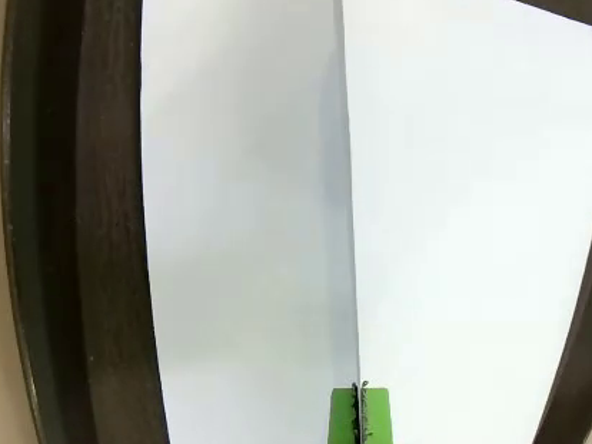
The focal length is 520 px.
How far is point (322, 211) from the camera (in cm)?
18.3
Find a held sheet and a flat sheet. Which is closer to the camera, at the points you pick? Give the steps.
Held sheet: at (484, 209), depth ~ 21.5 cm
Flat sheet: at (240, 225), depth ~ 17.5 cm
Compare the depths: 17.5 < 21.5
Closer to the camera: flat sheet
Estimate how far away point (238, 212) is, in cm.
17.3
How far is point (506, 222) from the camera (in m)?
0.223
